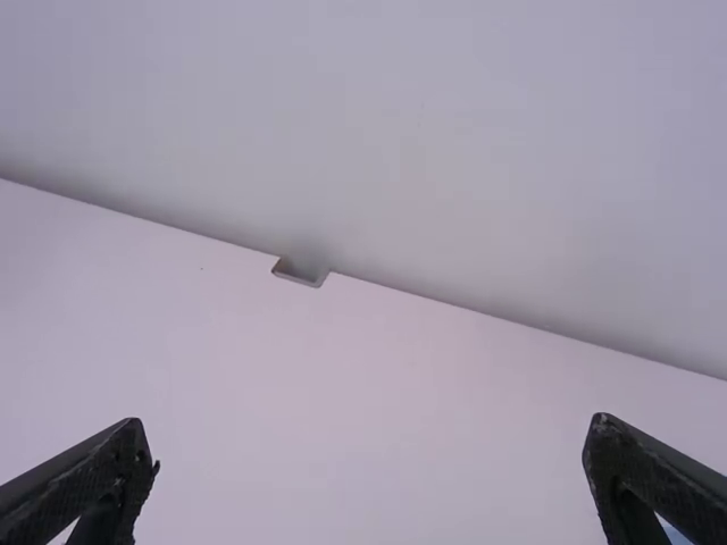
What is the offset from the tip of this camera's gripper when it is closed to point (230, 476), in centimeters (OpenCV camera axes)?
(-11.1, 12.8, 26.8)

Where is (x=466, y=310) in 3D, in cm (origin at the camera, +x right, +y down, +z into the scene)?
(11.4, 3.7, 50.1)

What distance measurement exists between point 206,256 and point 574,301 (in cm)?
42.8

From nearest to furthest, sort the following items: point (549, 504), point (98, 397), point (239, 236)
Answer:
point (549, 504)
point (98, 397)
point (239, 236)

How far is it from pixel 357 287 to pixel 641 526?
0.444 meters

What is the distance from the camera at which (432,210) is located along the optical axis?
1.505ft

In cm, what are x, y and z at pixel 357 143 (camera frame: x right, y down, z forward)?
(-0.8, -13.2, 43.7)

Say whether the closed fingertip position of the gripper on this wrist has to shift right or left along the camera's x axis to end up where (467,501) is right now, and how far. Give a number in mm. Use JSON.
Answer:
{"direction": "right", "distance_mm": 81}

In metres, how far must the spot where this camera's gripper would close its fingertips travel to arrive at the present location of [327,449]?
0.309

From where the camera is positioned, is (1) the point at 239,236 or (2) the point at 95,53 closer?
(2) the point at 95,53

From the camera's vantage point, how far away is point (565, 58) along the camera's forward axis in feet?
1.075

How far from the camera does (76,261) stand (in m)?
0.530

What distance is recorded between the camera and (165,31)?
42.7 centimetres

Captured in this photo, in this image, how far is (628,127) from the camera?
1.129 feet

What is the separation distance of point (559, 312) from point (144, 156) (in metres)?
0.528

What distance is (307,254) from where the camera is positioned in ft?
1.857

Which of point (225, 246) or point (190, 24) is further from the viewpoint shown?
point (225, 246)

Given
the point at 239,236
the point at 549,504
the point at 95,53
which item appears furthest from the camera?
the point at 239,236

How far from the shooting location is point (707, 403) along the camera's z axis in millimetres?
426

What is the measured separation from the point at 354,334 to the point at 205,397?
0.159 meters

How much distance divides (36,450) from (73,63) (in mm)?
408

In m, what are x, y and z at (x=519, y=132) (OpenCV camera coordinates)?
(0.131, -0.123, 0.376)

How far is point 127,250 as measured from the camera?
0.549 metres

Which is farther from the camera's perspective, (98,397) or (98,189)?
(98,189)

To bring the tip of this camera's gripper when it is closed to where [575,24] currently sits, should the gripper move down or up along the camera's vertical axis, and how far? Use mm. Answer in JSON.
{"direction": "up", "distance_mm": 214}

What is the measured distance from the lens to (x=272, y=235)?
56.5cm

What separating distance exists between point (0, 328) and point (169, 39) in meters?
0.342
